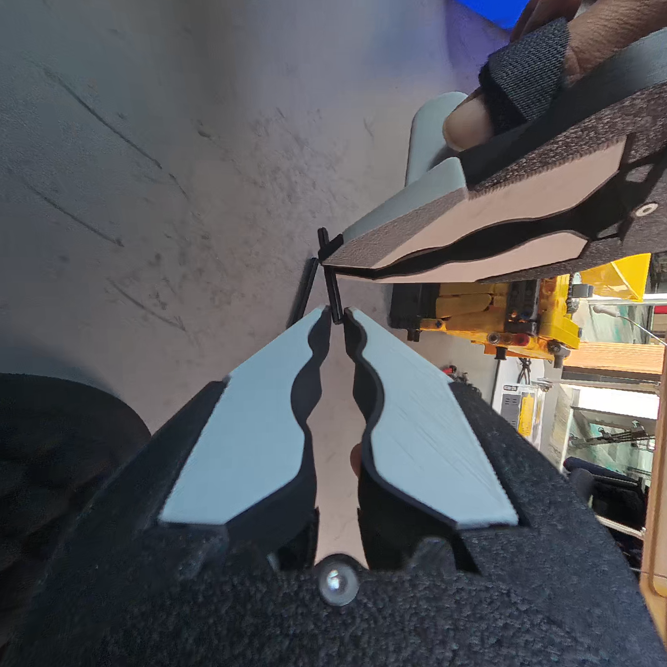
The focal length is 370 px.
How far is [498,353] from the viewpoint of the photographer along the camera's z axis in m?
0.23

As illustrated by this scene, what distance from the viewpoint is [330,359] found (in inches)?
9.02

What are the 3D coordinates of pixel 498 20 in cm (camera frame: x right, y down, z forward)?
(15.6, -29.4, 35.2)

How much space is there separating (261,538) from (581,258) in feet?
0.52

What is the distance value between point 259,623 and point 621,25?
0.16 meters

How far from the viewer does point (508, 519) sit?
0.06m

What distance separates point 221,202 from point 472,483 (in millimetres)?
160

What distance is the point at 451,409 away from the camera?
8.6 centimetres

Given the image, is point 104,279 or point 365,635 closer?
point 365,635

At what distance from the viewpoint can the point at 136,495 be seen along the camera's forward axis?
0.07 meters

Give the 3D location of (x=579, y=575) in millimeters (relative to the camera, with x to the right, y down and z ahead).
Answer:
(38, 37, 54)

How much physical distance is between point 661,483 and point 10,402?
1.482ft

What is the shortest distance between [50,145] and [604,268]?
1.460 ft

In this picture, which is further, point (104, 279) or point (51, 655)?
point (104, 279)

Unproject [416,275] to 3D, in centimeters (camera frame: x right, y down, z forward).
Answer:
(3.4, -2.4, 15.0)

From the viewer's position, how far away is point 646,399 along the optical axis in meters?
3.05

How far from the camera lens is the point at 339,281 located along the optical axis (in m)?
0.23

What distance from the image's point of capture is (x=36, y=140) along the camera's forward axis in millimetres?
128

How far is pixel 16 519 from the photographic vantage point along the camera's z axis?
0.362ft

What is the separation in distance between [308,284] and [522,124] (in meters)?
0.13

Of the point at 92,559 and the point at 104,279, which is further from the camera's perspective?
the point at 104,279
